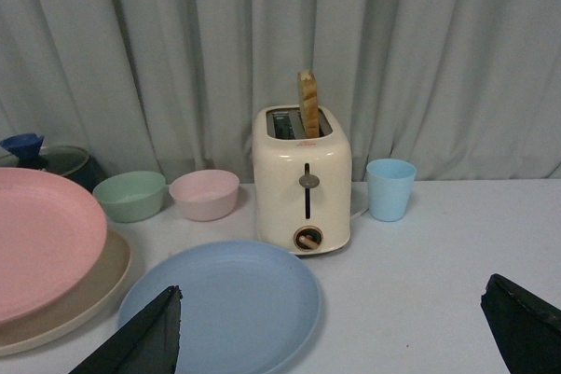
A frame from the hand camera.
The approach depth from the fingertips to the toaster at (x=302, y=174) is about 13.2 inches.
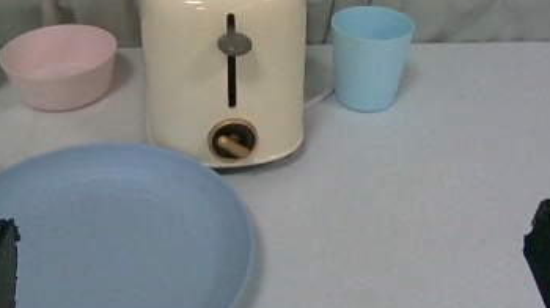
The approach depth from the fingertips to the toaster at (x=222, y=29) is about 13.2 inches.
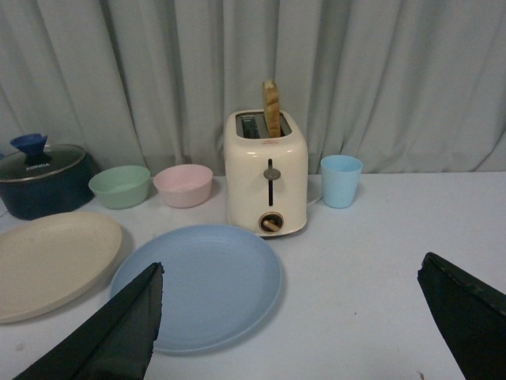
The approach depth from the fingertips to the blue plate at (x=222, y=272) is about 10.3 inches.
